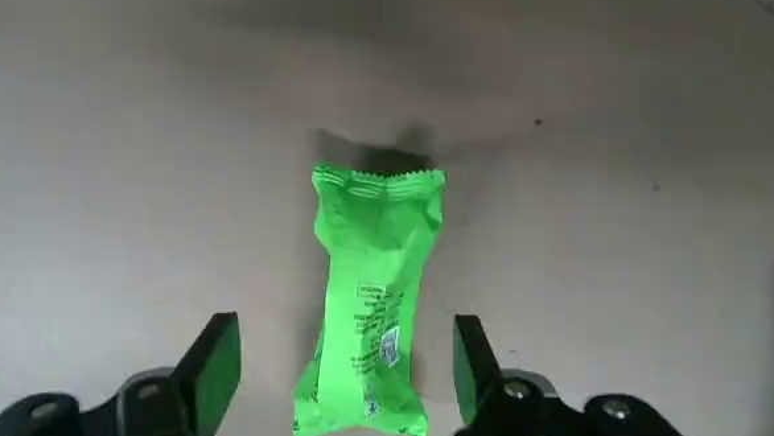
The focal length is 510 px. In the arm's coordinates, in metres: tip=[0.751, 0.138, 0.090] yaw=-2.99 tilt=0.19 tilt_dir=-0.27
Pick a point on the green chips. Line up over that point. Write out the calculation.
Green chips: pixel (369, 301)
Where the gripper would land: (368, 298)
Error right in the picture ≈ 0.001 m
Error up in the picture ≈ -0.001 m
Picture right, in the arm's axes = (cos(yaw), sin(yaw)) = (cos(-2.99), sin(-2.99)) = (-0.989, -0.151)
Picture up, in the arm's axes = (-sin(yaw), cos(yaw)) = (0.151, -0.989)
Move = error right × picture right + error up × picture up = 0.001 × (-0.989, -0.151) + (-0.001) × (0.151, -0.989) = (-0.001, 0.001) m
New position = tip + move = (0.751, 0.138) + (-0.001, 0.001) = (0.750, 0.139) m
Length of the move = √((-0.001)² + 0.001²) = 0.001 m
Lined up already (within 0.02 m)? 0.001 < 0.02, so yes
